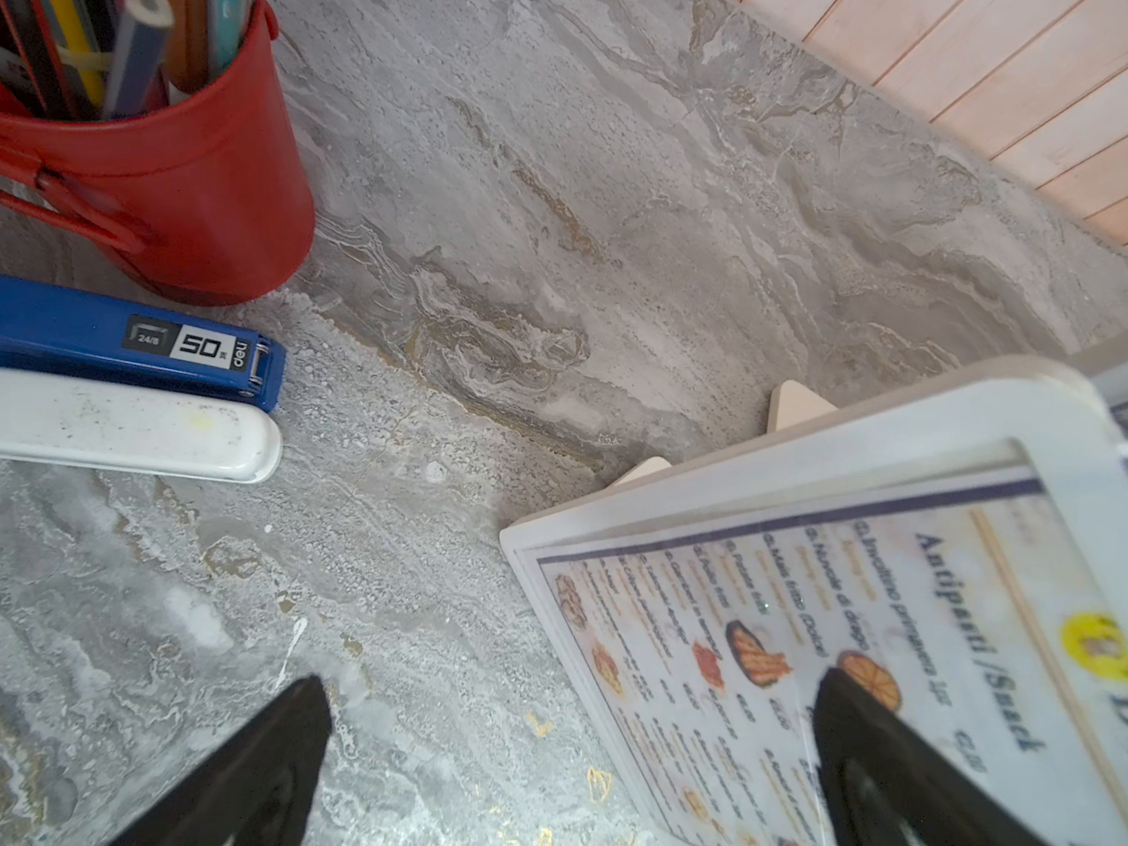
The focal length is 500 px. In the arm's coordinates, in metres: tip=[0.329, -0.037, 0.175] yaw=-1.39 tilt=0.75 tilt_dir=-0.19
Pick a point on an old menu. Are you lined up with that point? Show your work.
Old menu: at (929, 588)
Where the gripper would land, going straight down: (465, 595)
Offset right in the image ≈ 0.082 m
Offset up in the image ≈ 0.015 m
Image right, in the arm's axes = (cos(yaw), sin(yaw)) = (cos(-1.39), sin(-1.39)) = (0.180, -0.984)
Image up, in the arm's axes = (-sin(yaw), cos(yaw)) = (0.984, 0.180)
Move = offset right × image right + offset up × image up = 0.082 × (0.180, -0.984) + 0.015 × (0.984, 0.180) = (0.030, -0.078) m
New position = tip + move = (0.329, -0.037) + (0.030, -0.078) = (0.359, -0.115) m
Distance to move = √(0.030² + (-0.078)²) = 0.084 m
Lined up (within 0.02 m)? 0.084 ≥ 0.02, so no
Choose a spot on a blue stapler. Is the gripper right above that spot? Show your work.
Blue stapler: at (232, 359)
Where the gripper would land, going straight down: (465, 595)
Offset right in the image ≈ -0.101 m
Offset up in the image ≈ 0.093 m
Image right, in the arm's axes = (cos(yaw), sin(yaw)) = (cos(-1.39), sin(-1.39)) = (0.180, -0.984)
Image up, in the arm's axes = (-sin(yaw), cos(yaw)) = (0.984, 0.180)
Move = offset right × image right + offset up × image up = -0.101 × (0.180, -0.984) + 0.093 × (0.984, 0.180) = (0.073, 0.116) m
New position = tip + move = (0.329, -0.037) + (0.073, 0.116) = (0.402, 0.079) m
Distance to move = √(0.073² + 0.116²) = 0.137 m
Lined up (within 0.02 m)? 0.137 ≥ 0.02, so no
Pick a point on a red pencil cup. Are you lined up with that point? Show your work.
Red pencil cup: at (183, 187)
Where the gripper would land, going straight down: (465, 595)
Offset right in the image ≈ -0.105 m
Offset up in the image ≈ 0.130 m
Image right, in the arm's axes = (cos(yaw), sin(yaw)) = (cos(-1.39), sin(-1.39)) = (0.180, -0.984)
Image up, in the arm's axes = (-sin(yaw), cos(yaw)) = (0.984, 0.180)
Move = offset right × image right + offset up × image up = -0.105 × (0.180, -0.984) + 0.130 × (0.984, 0.180) = (0.109, 0.127) m
New position = tip + move = (0.329, -0.037) + (0.109, 0.127) = (0.438, 0.090) m
Distance to move = √(0.109² + 0.127²) = 0.167 m
Lined up (within 0.02 m)? 0.167 ≥ 0.02, so no
